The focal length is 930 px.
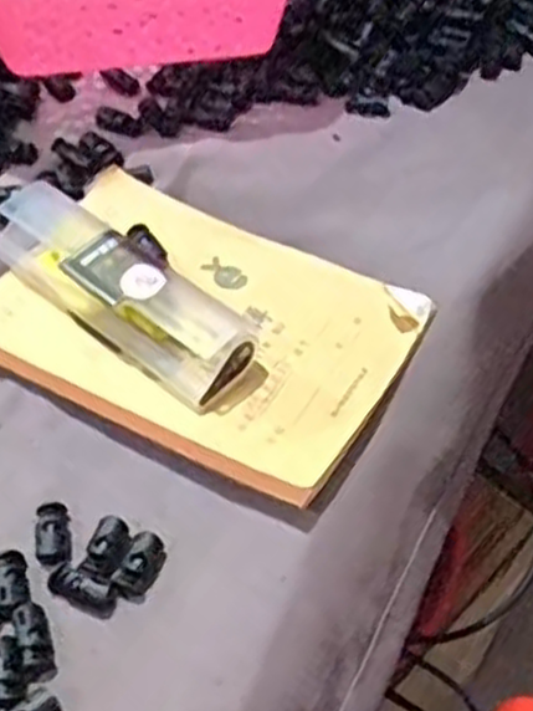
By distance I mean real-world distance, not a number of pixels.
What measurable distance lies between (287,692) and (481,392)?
0.650ft

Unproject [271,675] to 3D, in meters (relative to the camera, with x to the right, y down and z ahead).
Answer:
(0.002, 0.132, 0.378)

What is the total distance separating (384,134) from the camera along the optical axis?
58.0 cm

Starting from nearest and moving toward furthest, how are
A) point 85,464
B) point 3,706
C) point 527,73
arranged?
point 3,706 → point 85,464 → point 527,73

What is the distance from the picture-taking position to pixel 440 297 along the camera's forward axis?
0.490 meters

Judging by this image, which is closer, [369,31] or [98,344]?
[98,344]

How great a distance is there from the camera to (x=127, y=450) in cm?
43.9

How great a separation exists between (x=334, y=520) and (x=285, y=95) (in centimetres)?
30.0

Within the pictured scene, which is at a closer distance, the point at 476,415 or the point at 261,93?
the point at 476,415

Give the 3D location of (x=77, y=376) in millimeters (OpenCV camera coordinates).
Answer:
(-92, 11, 461)

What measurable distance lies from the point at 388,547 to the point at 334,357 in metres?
0.098

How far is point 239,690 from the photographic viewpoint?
0.371 metres

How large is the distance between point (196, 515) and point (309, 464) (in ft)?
0.185

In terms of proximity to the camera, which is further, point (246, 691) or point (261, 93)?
point (261, 93)

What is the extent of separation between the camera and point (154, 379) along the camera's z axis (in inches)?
17.94

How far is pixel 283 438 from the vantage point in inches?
17.15

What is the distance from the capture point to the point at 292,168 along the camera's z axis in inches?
22.03

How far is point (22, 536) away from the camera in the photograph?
0.410 m

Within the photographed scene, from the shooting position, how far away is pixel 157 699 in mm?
368

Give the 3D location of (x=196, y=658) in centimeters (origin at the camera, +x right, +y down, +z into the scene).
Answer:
(-2.8, 12.5, 38.0)

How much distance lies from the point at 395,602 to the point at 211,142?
292 mm

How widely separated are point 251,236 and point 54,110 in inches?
6.47

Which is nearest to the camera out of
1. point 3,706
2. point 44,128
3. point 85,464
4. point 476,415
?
point 3,706
